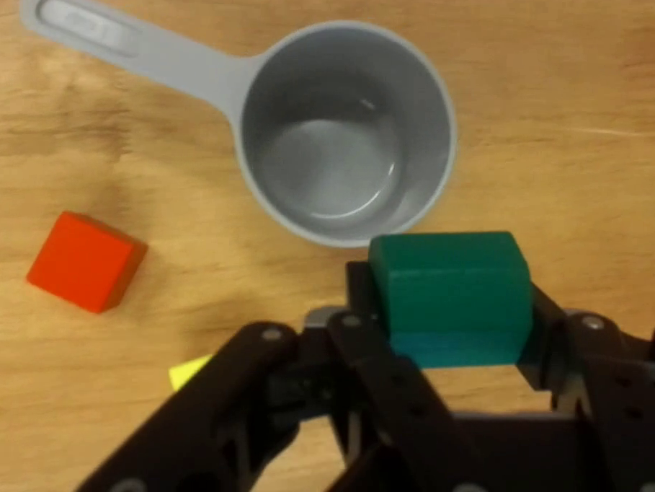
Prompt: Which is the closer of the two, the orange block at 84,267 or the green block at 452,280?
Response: the green block

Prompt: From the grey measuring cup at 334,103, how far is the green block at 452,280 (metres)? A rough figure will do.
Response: 0.14 metres

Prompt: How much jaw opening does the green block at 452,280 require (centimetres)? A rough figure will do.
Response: 4 centimetres

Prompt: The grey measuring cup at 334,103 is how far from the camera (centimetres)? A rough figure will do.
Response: 25 centimetres

